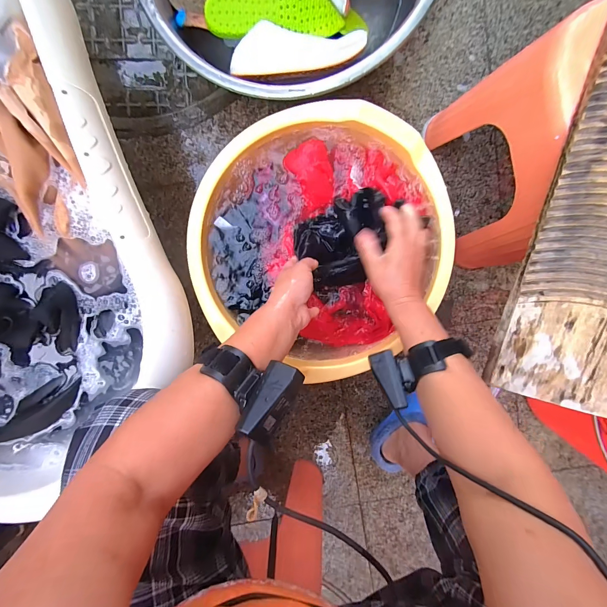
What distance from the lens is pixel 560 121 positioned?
1.188 feet

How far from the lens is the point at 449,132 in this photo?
0.541 meters

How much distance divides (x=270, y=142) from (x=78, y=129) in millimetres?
256

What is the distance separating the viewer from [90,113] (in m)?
0.408

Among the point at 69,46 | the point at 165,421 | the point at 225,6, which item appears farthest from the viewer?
the point at 225,6

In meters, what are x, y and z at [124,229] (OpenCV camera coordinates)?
(-0.248, -0.102, 0.412)

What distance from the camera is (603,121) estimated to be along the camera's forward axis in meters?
0.339

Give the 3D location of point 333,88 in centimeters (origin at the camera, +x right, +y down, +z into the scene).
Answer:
(4.8, -34.4, 47.3)

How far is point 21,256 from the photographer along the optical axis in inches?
16.88

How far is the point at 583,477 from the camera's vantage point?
730 mm

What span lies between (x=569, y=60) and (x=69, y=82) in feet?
2.056

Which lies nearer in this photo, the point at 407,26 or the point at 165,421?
the point at 165,421

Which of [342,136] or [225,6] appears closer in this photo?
[342,136]

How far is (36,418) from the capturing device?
1.485 ft

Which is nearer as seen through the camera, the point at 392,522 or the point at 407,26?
the point at 407,26

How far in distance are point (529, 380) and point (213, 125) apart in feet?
2.300

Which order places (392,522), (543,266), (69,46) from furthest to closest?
(392,522), (69,46), (543,266)

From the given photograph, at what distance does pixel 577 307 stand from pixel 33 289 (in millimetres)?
727

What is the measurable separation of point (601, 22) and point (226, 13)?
0.536m

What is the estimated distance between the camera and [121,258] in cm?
42.0

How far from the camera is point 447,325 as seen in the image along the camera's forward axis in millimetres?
666

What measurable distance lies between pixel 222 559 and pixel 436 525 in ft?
0.911

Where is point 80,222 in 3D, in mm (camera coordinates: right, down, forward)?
(-316, -114, 419)
